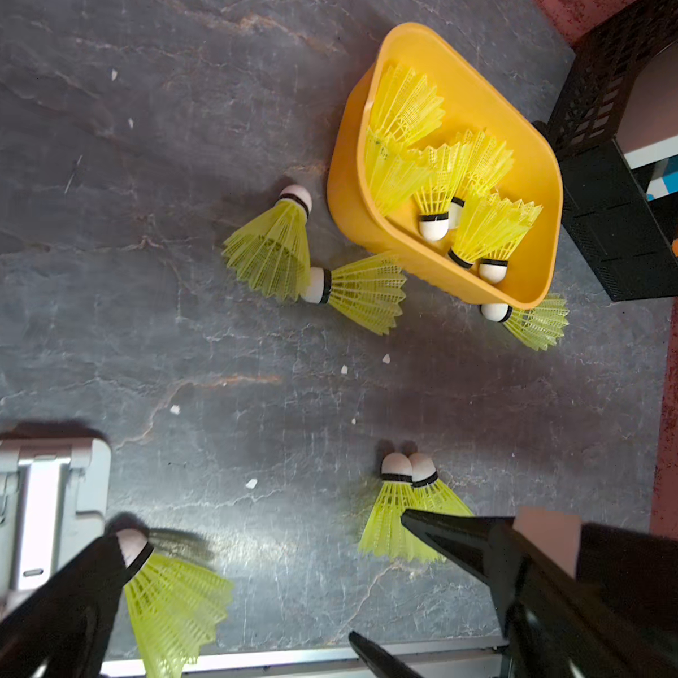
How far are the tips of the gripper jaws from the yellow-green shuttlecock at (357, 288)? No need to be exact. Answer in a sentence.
From the end effector fingertips to the yellow-green shuttlecock at (357, 288) it is 22 centimeters.
